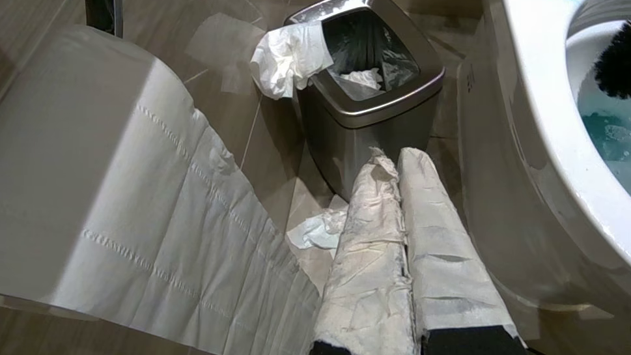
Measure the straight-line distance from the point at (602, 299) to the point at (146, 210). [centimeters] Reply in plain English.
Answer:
Straight-line distance, the point at (602, 299) to the point at (146, 210): 44.8 cm.
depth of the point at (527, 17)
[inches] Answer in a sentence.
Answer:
In this image, the depth of the point at (527, 17) is roughly 17.6 in.
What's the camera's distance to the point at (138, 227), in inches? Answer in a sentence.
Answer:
In this image, the depth of the point at (138, 227) is roughly 6.7 in.
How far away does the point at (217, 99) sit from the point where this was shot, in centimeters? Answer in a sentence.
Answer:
The camera is separated from the point at (217, 99) by 47.3 cm.
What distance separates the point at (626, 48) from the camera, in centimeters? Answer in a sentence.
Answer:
The range from the camera to the point at (626, 48) is 47.1 cm.
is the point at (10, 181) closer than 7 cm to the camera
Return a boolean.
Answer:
false
